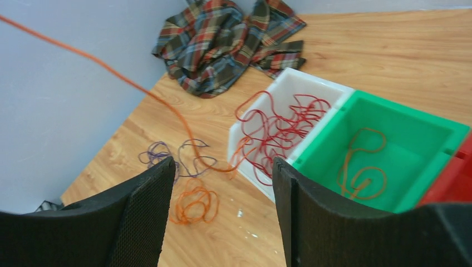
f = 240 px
how far ahead of the gripper tips is the green bin at [423, 125] along its axis
In inches, please. Number only.
4
Give me the range from the camera to the red bin at [453, 172]. In inches, please. Number only.
9
Left of the end effector or right of it, where's the red bin at [453, 172]?
right
